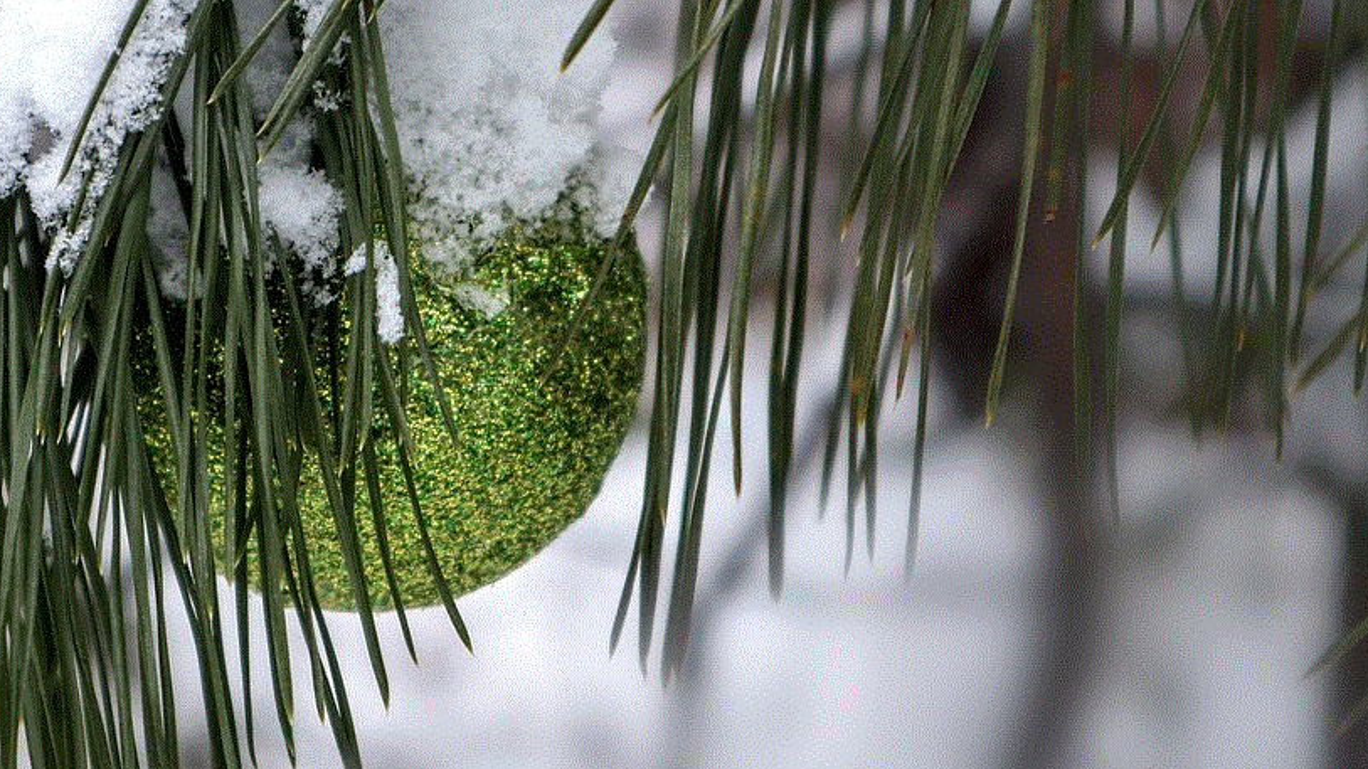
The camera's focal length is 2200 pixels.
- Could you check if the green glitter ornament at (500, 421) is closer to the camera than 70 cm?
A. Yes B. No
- A
